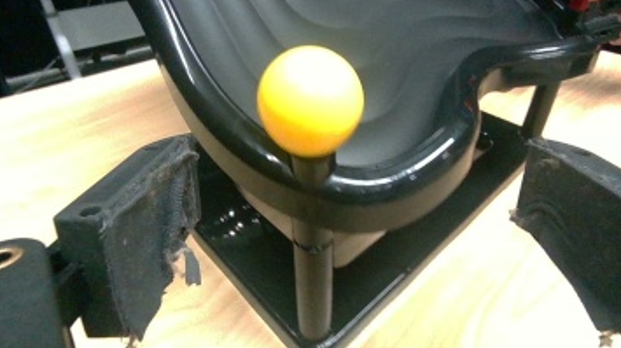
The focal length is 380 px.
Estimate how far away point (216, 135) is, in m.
0.131
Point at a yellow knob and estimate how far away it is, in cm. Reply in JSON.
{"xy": [308, 93], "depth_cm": 10.2}
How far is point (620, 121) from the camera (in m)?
0.370
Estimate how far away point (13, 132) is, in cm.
34.5
